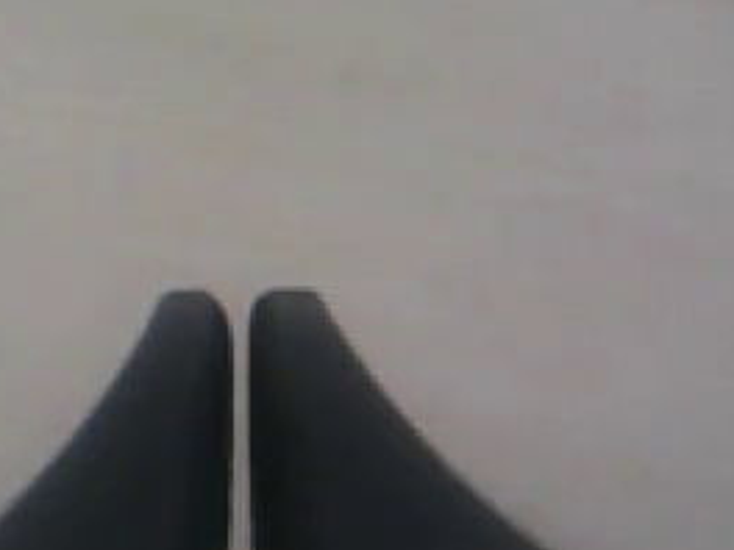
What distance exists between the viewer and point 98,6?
55.6 centimetres

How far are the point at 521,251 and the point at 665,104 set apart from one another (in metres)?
0.120

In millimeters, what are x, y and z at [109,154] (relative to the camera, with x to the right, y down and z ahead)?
(-90, -42, 474)

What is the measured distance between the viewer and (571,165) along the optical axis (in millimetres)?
496

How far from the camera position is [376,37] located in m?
0.557

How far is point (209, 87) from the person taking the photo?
514 millimetres

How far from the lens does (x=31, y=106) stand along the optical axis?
1.612 ft

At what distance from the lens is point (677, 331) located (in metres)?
0.434

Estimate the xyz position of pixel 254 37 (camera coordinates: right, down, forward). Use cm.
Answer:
(-4.5, -9.6, 54.7)

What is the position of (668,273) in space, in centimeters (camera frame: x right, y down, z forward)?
(9.6, -0.1, 45.4)

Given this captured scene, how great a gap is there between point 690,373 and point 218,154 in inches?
6.82

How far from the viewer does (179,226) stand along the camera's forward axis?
0.447 meters

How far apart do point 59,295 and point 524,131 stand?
0.189m

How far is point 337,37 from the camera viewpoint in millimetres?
554

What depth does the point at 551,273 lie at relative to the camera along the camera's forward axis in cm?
44.8
